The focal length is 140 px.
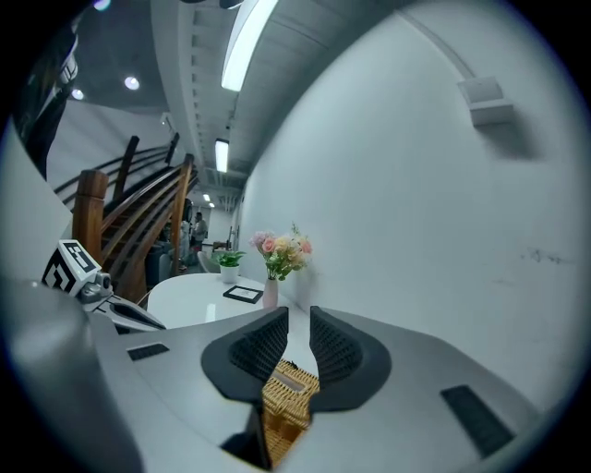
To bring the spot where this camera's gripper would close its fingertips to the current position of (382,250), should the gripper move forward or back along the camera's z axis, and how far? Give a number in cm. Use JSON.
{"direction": "forward", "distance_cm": 18.8}

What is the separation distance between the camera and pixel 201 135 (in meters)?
2.00

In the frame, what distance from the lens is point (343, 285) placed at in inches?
15.05

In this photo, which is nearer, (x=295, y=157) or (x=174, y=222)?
(x=295, y=157)

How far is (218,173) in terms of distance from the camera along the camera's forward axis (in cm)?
336.4

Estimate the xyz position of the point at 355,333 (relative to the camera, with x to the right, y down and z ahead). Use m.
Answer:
(0.031, 0.052, 0.065)

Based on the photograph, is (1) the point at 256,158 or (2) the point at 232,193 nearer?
(1) the point at 256,158

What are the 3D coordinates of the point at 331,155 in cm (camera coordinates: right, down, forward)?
(12.6, -31.8, 48.4)

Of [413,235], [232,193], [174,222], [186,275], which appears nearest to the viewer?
[413,235]

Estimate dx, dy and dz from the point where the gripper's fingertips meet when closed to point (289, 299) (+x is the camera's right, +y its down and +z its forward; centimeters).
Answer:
(-3.9, 23.9, 52.7)

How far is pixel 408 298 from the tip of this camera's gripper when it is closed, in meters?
0.27

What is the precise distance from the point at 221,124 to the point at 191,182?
6.988ft

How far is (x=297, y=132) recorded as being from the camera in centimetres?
80.2

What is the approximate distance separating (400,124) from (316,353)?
1.563 ft

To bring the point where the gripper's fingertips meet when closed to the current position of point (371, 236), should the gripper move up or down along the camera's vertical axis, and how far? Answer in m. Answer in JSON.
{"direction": "up", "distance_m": 0.059}

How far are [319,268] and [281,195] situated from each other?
61.8 cm

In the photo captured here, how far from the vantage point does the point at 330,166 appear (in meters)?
0.49

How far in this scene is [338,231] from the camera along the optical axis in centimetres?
42.6

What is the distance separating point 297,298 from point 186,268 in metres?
3.57

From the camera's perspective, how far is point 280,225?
86.3 centimetres

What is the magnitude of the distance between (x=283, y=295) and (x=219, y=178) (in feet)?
14.05

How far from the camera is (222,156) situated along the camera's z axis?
7.219 ft

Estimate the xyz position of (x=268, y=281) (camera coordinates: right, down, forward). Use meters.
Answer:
(-0.119, 0.165, 0.519)

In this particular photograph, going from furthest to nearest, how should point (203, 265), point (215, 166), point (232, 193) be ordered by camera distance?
point (232, 193)
point (215, 166)
point (203, 265)

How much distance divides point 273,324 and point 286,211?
750 millimetres

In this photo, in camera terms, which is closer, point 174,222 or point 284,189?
point 284,189

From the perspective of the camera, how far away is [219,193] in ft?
13.05
